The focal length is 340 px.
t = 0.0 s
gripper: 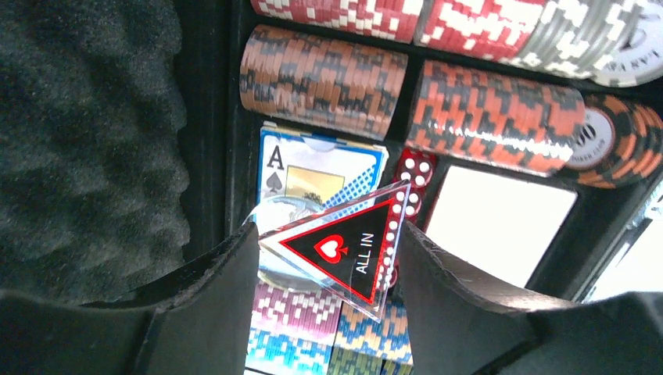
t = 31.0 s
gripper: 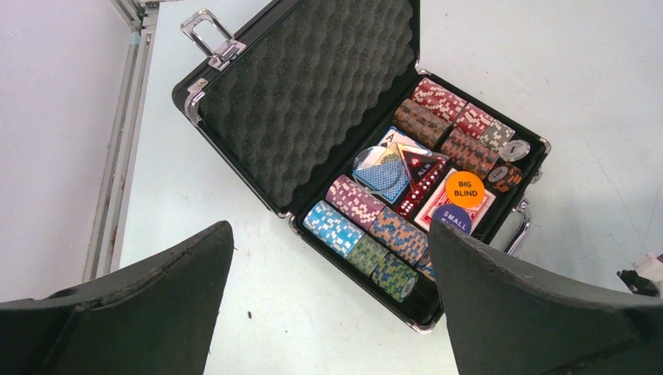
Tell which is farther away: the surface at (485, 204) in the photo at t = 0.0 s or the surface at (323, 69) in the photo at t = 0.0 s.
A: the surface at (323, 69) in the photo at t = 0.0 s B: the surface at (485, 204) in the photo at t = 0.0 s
B

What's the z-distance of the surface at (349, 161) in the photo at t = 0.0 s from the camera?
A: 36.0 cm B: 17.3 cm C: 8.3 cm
B

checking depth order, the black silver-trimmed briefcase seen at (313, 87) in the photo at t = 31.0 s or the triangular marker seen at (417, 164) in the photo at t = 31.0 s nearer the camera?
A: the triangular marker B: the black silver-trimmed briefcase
B

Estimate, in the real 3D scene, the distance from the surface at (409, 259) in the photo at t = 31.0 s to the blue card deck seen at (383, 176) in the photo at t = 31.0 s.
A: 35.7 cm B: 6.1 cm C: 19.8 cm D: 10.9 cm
D

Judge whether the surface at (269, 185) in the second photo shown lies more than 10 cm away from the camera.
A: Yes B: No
A

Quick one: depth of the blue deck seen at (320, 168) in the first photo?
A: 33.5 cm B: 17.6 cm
B

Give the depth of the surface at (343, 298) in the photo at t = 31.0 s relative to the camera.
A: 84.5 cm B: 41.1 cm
B

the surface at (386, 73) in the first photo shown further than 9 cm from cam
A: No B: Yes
B

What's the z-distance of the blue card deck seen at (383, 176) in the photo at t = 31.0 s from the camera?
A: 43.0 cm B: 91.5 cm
A

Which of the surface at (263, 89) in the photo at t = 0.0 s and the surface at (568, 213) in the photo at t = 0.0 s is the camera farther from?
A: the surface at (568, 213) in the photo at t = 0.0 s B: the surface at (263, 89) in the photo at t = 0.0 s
A

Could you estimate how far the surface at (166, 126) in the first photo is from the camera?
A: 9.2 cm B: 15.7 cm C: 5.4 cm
B

